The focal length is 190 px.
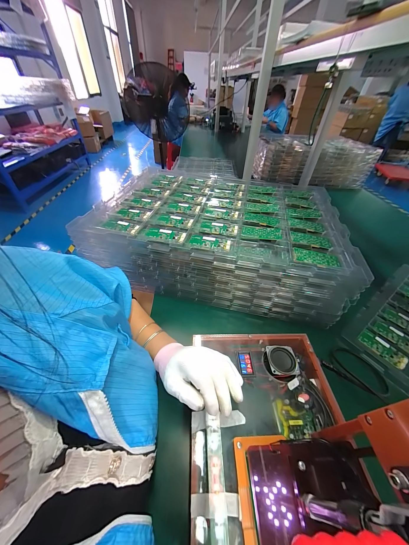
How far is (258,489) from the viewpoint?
0.758ft

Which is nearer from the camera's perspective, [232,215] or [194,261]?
[194,261]

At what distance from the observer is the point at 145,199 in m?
0.593

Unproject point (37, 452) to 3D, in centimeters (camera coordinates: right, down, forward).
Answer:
(-12.2, 13.1, 14.0)

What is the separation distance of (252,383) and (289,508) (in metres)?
0.137

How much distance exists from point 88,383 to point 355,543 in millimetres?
194

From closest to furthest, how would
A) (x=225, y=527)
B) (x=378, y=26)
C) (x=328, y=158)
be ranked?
(x=225, y=527) → (x=378, y=26) → (x=328, y=158)

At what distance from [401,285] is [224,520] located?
0.747 metres

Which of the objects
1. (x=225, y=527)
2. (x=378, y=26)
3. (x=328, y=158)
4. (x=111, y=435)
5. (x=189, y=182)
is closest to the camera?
(x=111, y=435)

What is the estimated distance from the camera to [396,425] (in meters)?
0.153

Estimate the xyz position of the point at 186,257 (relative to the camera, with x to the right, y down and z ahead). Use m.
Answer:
(-0.039, -0.033, 0.429)

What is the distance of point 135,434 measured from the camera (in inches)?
8.85

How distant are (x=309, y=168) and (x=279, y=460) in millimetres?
1284

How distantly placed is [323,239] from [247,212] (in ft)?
0.670

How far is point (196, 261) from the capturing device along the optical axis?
431mm

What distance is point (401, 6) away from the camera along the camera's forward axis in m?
0.283

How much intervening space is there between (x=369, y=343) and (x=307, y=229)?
317 millimetres

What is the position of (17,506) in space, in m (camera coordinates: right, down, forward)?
(-0.116, 0.145, 0.119)

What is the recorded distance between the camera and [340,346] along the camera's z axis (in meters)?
0.463

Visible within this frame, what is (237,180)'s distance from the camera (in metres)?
0.703

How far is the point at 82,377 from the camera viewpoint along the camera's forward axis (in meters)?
0.173

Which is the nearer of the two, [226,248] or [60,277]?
[60,277]
